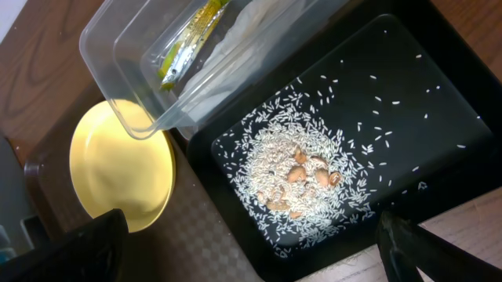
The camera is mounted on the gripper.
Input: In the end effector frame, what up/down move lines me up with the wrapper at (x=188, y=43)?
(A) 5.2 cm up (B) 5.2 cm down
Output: A
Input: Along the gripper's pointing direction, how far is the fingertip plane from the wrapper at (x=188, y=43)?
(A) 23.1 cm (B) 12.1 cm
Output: A
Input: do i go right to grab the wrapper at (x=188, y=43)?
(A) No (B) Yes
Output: A
